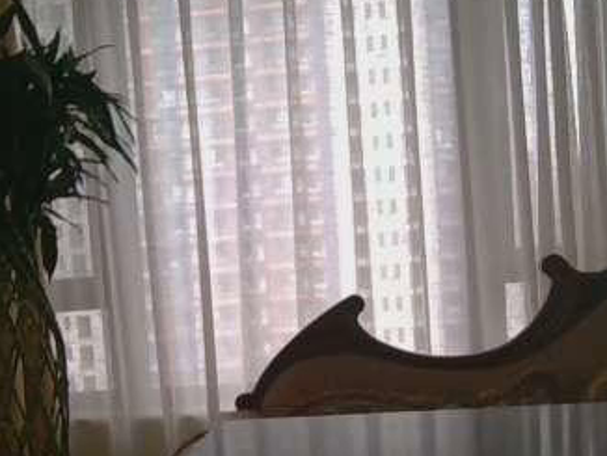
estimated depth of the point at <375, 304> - 260.1 centimetres
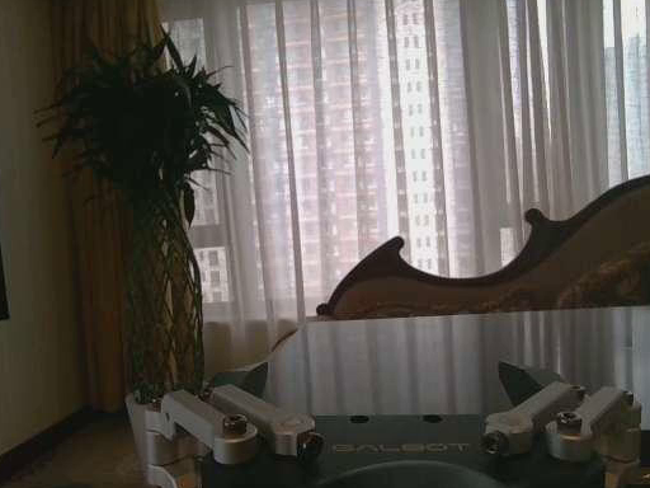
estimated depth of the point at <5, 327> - 223.7 centimetres
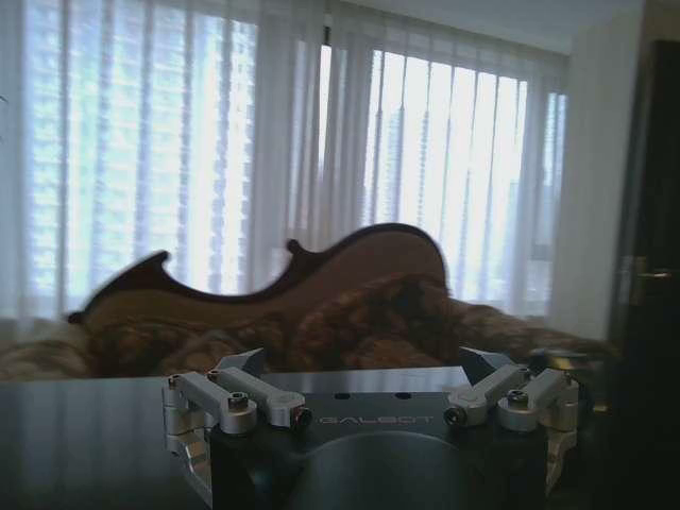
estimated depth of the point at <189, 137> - 227.5 centimetres
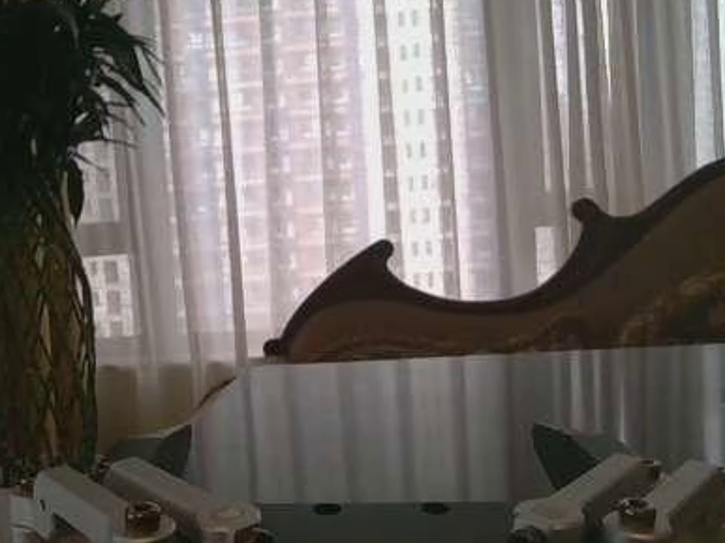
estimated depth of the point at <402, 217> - 262.0 centimetres
